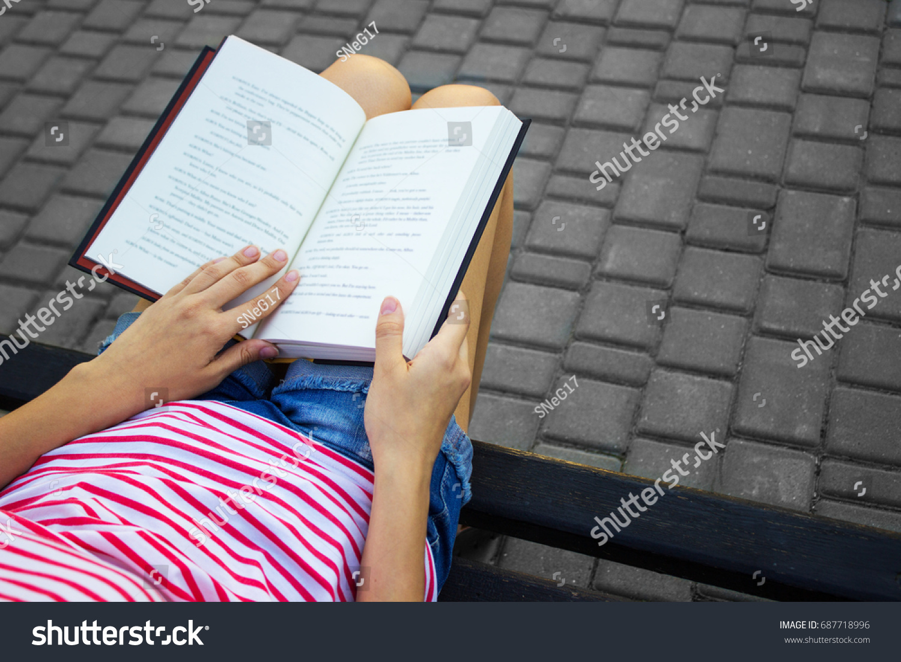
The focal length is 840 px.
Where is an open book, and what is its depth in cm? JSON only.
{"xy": [307, 198], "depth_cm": 73.5}
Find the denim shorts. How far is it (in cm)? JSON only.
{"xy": [344, 429], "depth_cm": 67.8}
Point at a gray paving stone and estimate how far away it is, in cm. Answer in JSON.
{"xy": [781, 393], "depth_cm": 105.6}
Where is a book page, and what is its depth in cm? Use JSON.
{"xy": [233, 169], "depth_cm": 72.8}
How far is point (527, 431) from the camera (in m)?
1.097
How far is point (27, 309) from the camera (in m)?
1.283
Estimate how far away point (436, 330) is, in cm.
66.0
